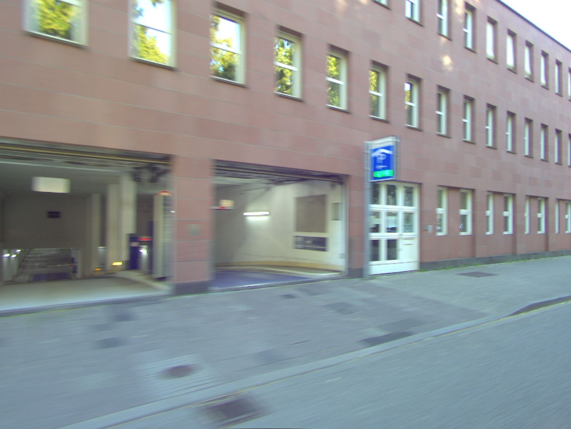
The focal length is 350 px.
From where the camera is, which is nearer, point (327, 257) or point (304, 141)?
point (304, 141)

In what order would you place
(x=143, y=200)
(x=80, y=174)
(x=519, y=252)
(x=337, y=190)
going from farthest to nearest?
(x=143, y=200)
(x=519, y=252)
(x=80, y=174)
(x=337, y=190)

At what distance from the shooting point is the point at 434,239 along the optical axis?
1114 cm

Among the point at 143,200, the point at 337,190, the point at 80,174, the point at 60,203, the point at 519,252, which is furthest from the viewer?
the point at 143,200

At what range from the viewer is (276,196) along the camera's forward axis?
469 inches

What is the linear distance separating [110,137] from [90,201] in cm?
1514

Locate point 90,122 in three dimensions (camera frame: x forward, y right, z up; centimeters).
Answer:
(556, -315, 143)

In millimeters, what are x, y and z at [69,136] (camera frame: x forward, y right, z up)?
(5395, -3398, 1179)

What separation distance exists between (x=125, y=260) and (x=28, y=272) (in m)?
24.8

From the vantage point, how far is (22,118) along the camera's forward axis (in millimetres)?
5052

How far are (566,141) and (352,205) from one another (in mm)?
15301

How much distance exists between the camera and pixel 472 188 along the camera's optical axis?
491 inches

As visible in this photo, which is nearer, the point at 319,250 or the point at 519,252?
the point at 319,250

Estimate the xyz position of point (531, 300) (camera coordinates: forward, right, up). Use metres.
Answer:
(6.89, 4.67, -1.57)

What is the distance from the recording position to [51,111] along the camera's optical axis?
5.26m

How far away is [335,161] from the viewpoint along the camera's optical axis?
8.66 meters

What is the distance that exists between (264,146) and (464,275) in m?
6.29

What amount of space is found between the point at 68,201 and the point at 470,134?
23829mm

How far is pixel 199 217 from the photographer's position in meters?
6.61

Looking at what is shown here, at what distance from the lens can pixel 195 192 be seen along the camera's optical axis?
6614 mm

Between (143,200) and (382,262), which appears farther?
(143,200)

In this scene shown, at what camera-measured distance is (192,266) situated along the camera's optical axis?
257 inches

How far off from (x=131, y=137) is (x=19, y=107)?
1.59 metres
